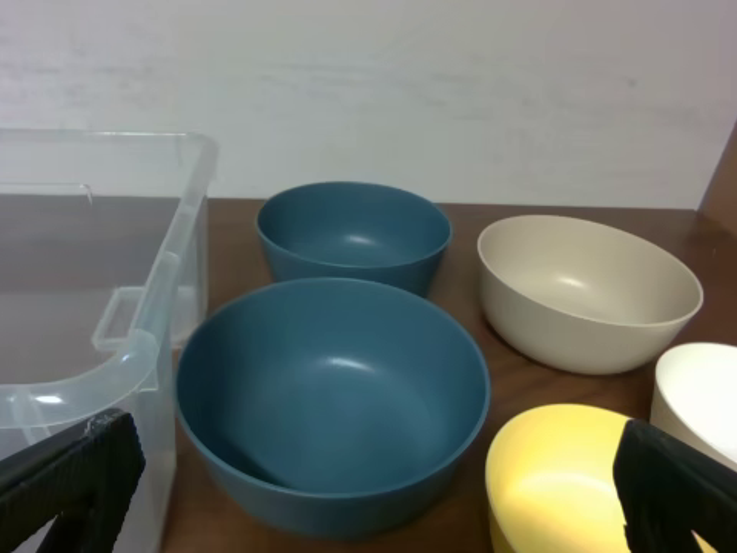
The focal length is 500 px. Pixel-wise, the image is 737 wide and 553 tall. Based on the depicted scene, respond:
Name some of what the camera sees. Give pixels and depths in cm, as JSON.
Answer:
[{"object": "yellow bowl", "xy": [575, 484], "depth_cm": 27.9}]

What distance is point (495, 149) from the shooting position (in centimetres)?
59.4

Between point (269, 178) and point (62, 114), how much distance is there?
221 mm

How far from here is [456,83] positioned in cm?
55.0

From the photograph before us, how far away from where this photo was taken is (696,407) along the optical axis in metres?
0.329

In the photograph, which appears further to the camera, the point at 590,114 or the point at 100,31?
the point at 590,114

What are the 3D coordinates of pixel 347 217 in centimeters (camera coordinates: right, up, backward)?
(-2.0, 5.9, -49.7)

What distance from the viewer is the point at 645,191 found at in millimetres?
644

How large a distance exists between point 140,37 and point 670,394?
0.549 m

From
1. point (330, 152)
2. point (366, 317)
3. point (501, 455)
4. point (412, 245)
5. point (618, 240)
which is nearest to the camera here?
point (501, 455)

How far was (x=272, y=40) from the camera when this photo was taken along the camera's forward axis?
0.502 metres

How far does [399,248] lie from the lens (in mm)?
489

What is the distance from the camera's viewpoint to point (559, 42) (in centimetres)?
53.8

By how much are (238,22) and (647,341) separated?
46.0 centimetres

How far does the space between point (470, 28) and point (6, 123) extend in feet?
1.629

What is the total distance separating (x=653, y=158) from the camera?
2.037 ft

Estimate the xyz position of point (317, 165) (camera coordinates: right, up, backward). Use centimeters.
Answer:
(-6.0, 13.0, -58.2)

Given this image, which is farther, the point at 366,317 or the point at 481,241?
the point at 481,241
